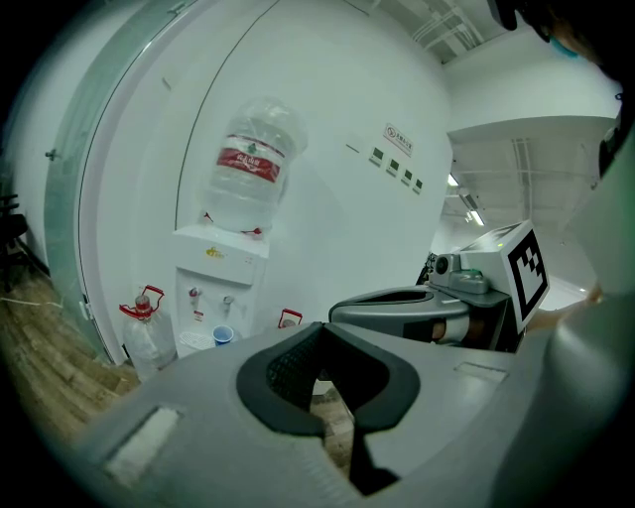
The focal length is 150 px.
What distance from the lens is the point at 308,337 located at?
84mm

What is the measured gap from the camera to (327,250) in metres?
0.787

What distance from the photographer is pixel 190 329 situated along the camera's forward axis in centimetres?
41.7

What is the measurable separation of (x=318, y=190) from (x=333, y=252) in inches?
12.87

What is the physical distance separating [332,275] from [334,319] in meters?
0.731

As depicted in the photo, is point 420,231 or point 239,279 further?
point 420,231

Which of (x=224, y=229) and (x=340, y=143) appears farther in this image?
(x=340, y=143)

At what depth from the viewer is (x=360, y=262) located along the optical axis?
87.9cm

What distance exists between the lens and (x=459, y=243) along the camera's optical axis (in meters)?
4.594

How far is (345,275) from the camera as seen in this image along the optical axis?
34.06 inches

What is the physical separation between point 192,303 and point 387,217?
39.84 inches

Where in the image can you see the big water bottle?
(248, 168)

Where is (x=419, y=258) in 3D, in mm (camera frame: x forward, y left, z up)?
(1070, -787, -54)

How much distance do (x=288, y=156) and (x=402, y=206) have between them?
30.46 inches

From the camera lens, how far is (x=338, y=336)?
0.085m

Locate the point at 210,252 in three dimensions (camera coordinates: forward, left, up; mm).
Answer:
(362, 304, -2)

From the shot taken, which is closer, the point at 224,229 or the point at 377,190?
the point at 224,229

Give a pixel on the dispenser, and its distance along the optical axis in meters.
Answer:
[220,282], 0.419 meters

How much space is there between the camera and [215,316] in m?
0.443
